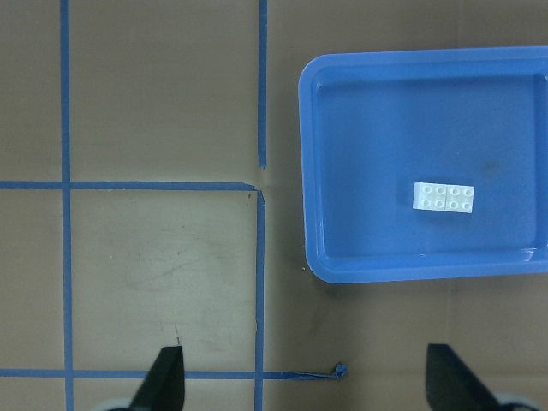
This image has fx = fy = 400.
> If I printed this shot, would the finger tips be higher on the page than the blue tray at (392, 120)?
No
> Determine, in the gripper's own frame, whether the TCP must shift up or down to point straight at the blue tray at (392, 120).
Up
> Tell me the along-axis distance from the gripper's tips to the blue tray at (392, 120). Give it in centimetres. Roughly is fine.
35 centimetres
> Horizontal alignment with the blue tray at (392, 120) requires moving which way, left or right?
Right
